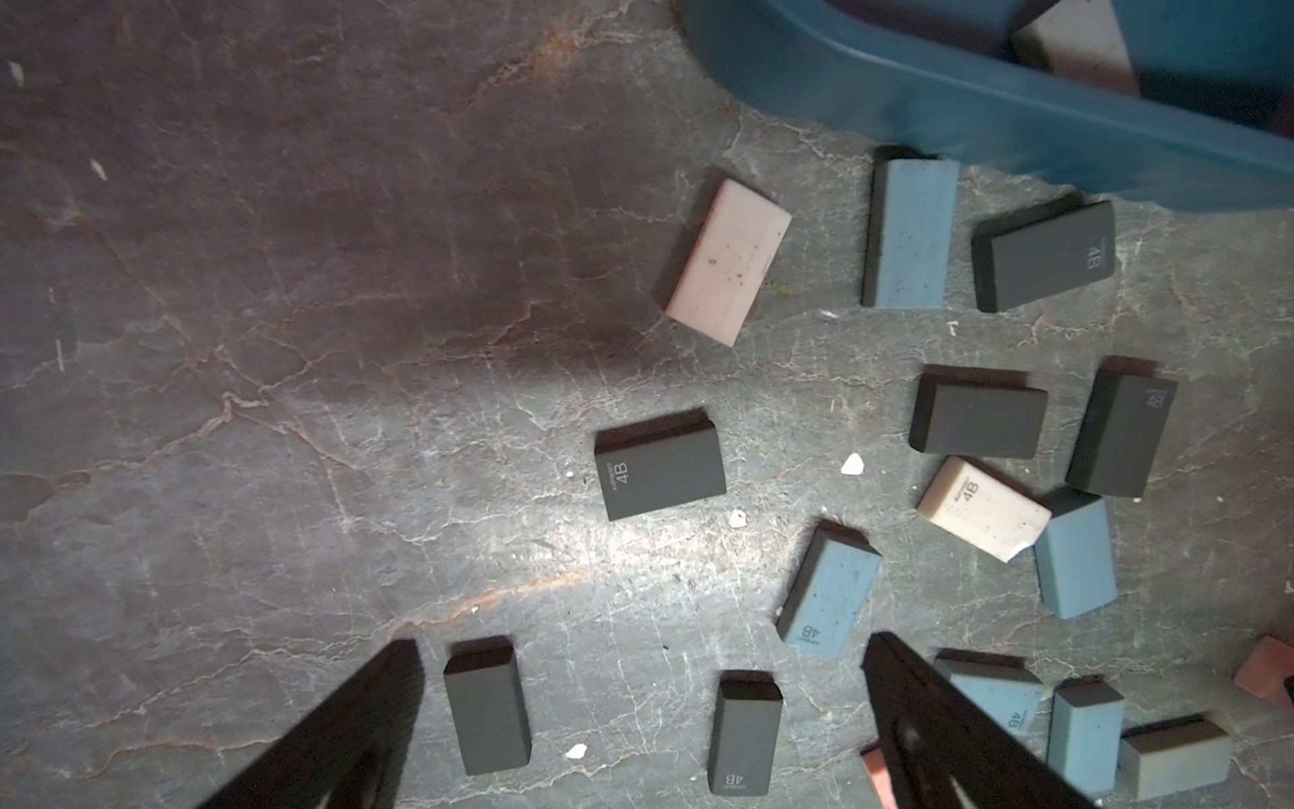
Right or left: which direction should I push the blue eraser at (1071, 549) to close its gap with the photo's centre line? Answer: left
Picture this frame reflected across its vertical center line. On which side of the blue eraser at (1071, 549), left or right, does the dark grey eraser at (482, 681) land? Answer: right
